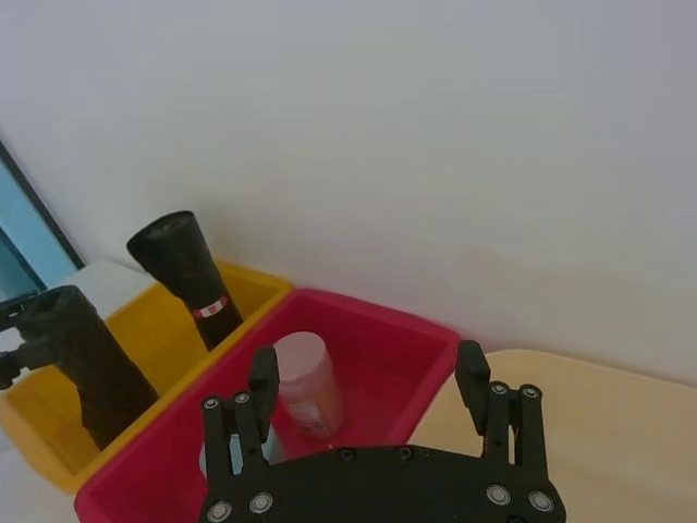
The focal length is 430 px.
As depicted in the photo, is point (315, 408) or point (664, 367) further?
point (315, 408)

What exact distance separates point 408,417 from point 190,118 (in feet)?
1.04

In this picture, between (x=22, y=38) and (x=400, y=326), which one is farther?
(x=22, y=38)

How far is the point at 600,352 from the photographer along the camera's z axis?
0.28 metres

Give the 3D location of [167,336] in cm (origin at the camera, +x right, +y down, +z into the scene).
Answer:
(-22.1, 9.0, 51.5)

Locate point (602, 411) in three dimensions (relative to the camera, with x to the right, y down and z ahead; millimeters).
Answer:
(163, 96, 273)

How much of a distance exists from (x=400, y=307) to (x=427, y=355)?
0.152 feet

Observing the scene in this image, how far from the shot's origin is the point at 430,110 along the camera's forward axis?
0.815 feet

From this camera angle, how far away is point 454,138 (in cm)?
25.0

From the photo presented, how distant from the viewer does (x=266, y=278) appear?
1.509ft

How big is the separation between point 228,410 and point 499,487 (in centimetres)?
8.8

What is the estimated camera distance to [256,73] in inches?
12.26

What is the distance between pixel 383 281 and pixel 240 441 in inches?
9.72

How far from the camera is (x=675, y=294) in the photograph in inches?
8.81

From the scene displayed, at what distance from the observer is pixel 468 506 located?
96mm

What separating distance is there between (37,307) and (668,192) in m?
0.41

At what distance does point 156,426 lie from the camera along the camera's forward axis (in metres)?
0.32

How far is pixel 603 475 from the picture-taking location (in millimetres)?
285

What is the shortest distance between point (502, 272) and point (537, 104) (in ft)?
0.38

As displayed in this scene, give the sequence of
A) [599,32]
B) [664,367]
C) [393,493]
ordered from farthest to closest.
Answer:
[664,367], [599,32], [393,493]

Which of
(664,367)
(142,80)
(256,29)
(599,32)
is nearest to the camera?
(599,32)

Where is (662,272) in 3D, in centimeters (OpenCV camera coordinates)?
(16.4, 0.6, 22.2)

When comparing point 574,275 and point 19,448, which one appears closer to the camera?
point 574,275
